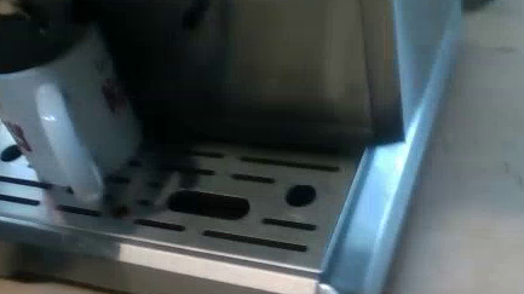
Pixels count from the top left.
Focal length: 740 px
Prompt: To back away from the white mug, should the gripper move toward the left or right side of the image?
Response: right

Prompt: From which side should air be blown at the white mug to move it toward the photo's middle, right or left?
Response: left

